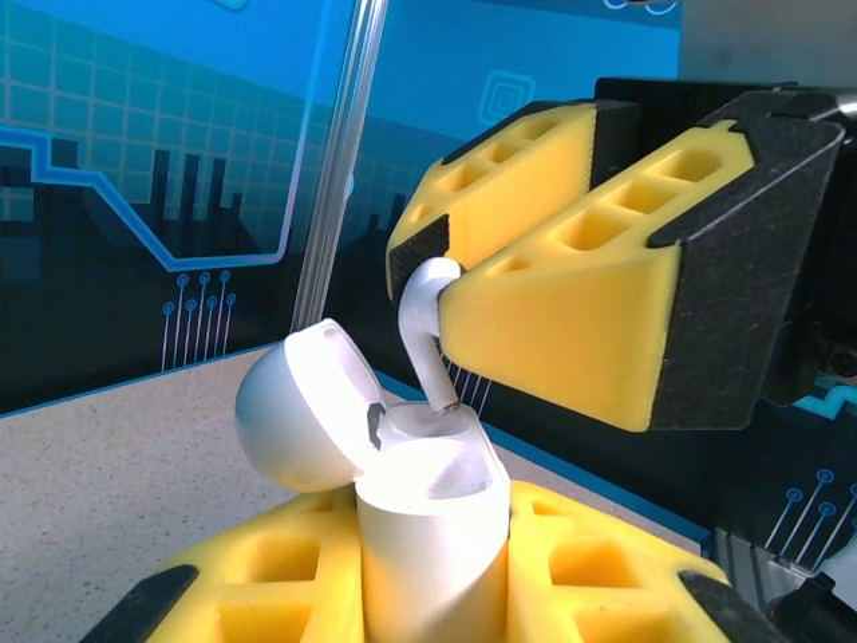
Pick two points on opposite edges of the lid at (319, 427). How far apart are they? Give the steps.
Physical size ≈ 2.1 cm
Edges: (268, 353), (355, 478)
Apparent size = √((355 - 268)² + (478 - 353)²) = 152 px
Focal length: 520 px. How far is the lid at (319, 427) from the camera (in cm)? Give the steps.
Depth = focal length · physical size / apparent size = 520 · 2.1 / 152 = 7.2 cm
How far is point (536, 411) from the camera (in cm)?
80.3
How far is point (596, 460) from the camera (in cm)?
77.0
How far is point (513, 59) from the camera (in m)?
0.741
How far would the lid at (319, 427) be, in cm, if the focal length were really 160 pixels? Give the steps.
Depth = focal length · physical size / apparent size = 160 · 2.1 / 152 = 2.2 cm
